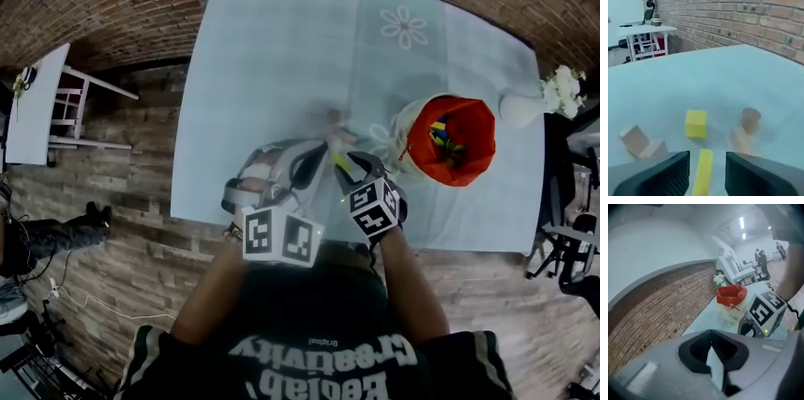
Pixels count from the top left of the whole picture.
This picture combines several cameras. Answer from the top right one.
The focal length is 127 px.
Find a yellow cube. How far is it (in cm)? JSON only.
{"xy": [696, 125], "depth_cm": 17.7}
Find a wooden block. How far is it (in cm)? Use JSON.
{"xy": [641, 143], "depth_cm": 15.7}
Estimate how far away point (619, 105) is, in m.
0.235
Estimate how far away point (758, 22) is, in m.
0.629
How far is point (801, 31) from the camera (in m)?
0.463
